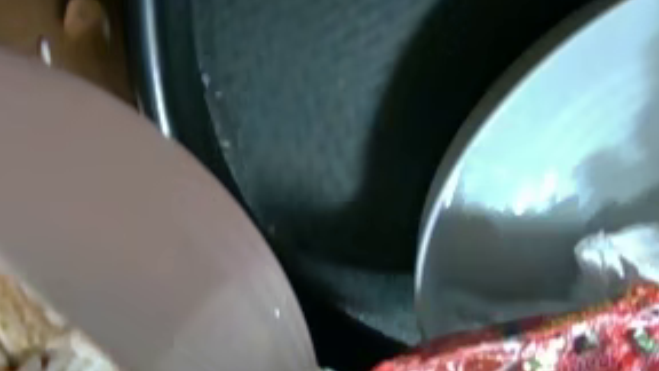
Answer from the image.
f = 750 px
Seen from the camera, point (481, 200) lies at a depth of 9.3 inches.
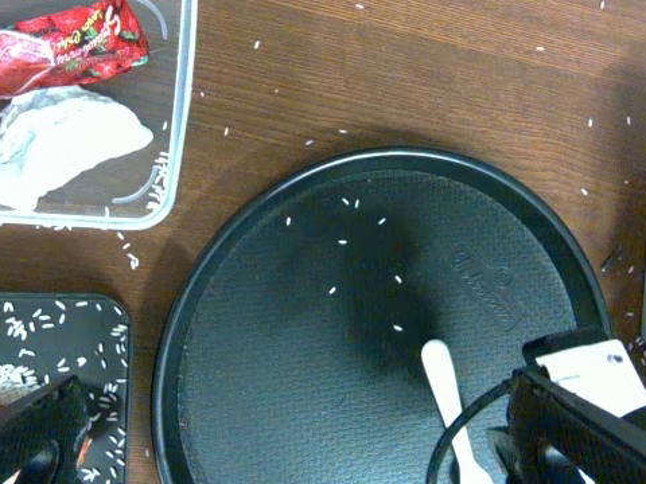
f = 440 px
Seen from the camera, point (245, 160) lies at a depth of 12.5 inches.
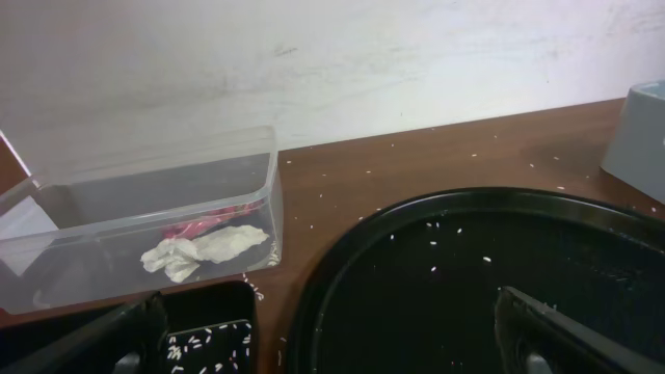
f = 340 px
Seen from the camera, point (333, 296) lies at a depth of 12.2 inches.
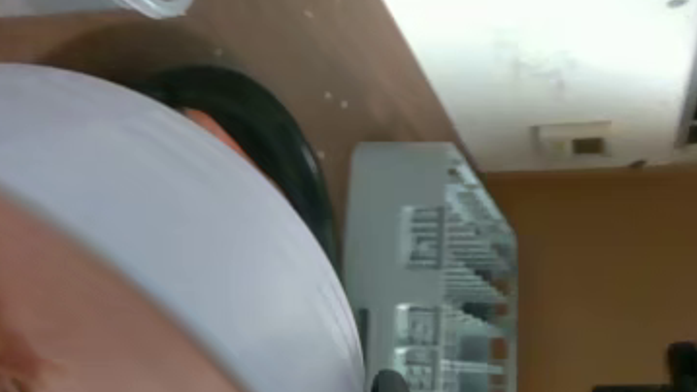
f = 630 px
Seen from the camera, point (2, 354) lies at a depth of 4.9 inches.
